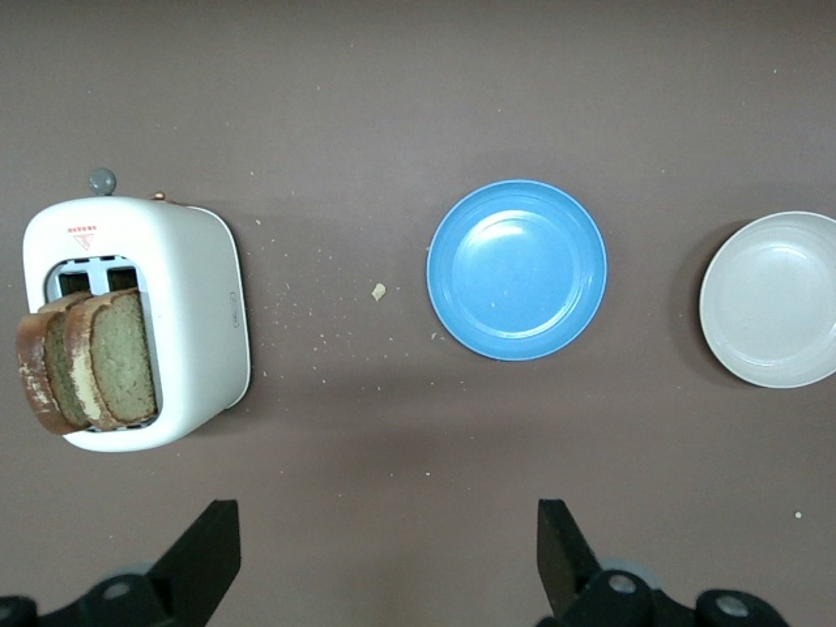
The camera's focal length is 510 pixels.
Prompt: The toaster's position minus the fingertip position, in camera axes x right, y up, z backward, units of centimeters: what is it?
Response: (-25.7, 12.5, -25.6)

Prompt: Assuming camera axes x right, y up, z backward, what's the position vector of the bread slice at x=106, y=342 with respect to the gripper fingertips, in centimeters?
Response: (-23.3, 4.4, -22.3)

